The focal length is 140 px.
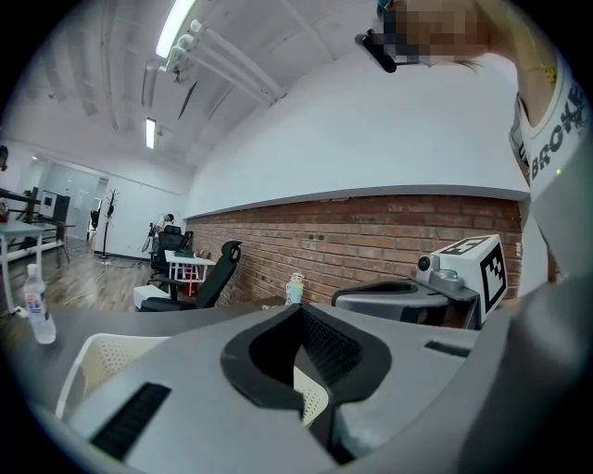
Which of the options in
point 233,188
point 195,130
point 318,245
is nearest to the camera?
point 318,245

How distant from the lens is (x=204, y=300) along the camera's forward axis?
0.877 m

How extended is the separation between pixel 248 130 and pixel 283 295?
203.0 centimetres

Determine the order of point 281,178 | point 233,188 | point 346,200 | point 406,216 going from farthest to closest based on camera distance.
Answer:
point 233,188 → point 281,178 → point 346,200 → point 406,216

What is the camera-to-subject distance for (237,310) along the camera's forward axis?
2.073 feet

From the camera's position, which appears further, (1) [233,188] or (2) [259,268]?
(1) [233,188]

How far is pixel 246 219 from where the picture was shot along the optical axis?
53.78 inches

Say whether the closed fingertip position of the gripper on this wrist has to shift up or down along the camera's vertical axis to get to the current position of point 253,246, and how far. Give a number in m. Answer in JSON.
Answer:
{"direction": "down", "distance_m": 0.047}

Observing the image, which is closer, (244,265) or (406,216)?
(406,216)

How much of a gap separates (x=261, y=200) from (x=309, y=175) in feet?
1.416

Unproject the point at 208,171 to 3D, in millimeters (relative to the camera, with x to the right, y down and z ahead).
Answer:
(-1751, -1276, 2384)

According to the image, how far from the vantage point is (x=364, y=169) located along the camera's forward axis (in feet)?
1.935

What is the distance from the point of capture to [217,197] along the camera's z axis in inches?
66.79

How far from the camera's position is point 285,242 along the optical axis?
0.996 m

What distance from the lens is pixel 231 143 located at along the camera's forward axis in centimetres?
188.8

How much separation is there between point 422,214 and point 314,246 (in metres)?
0.600

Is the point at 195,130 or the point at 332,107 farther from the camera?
the point at 195,130

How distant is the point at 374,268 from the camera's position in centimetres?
62.1

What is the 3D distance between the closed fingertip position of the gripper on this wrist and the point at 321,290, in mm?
724

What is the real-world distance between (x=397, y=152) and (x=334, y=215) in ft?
1.517

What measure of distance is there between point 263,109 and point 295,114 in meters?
0.870

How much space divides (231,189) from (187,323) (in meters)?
1.385

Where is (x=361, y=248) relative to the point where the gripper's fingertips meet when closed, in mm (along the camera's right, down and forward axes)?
(324, 14, 567)

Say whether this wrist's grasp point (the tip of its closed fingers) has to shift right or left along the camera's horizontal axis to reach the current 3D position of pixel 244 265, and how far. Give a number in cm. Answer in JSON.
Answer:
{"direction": "left", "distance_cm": 50.9}

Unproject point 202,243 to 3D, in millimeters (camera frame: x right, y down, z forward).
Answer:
(-1662, 149, 2195)

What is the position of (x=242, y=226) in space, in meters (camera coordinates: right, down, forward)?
(-0.570, -0.096, 1.406)

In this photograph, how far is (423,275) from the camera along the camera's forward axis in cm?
12.9
